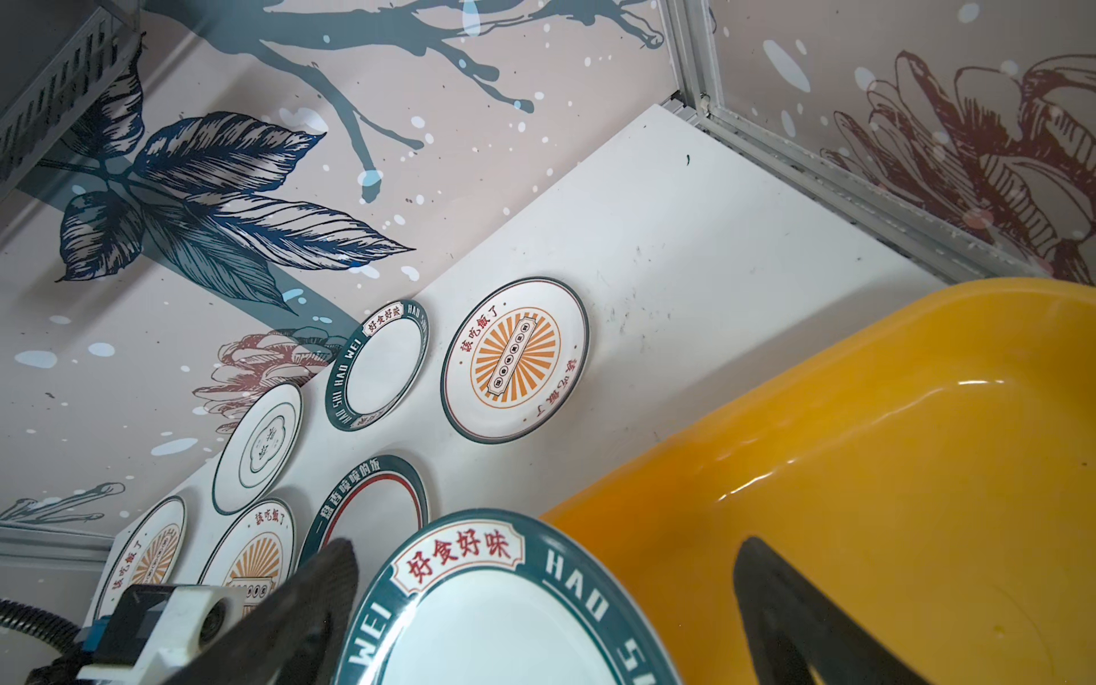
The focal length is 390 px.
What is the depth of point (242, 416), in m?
0.621
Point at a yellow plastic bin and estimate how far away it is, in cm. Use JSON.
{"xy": [903, 462], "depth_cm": 22.2}
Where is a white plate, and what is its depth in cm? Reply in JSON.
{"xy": [515, 358], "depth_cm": 41.7}
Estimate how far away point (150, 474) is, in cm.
64.0
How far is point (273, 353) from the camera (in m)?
0.578
